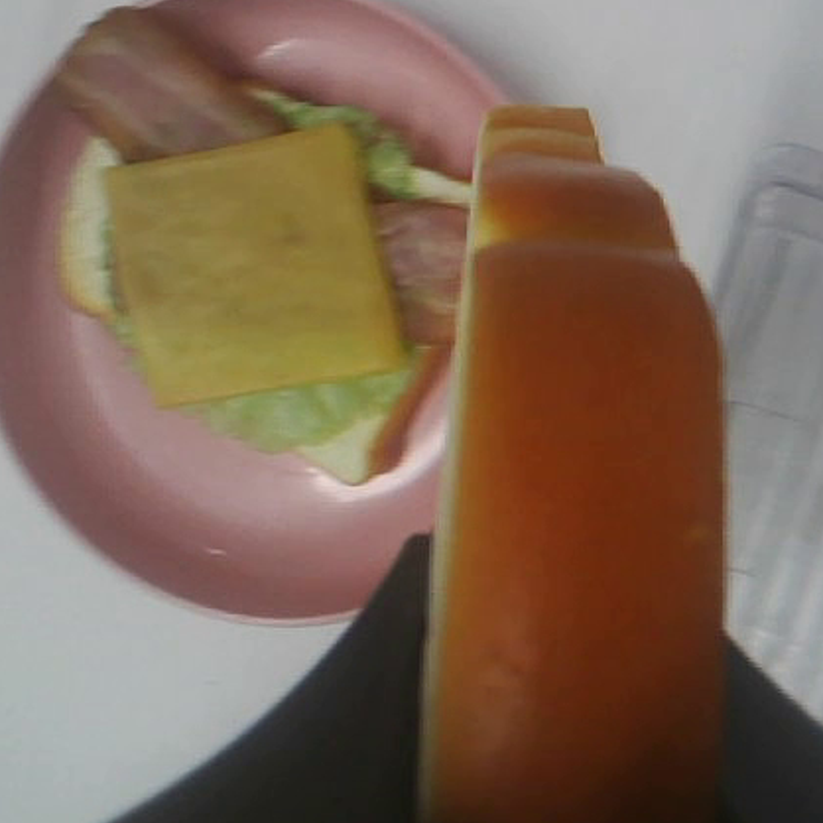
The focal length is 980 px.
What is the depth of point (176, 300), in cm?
31.5
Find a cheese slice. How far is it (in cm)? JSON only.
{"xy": [247, 258], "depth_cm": 31.2}
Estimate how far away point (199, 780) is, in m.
0.07
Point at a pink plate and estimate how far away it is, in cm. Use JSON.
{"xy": [239, 530], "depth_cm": 34.1}
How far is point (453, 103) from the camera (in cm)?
32.3
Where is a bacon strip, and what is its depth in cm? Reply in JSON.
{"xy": [160, 103], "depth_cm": 31.6}
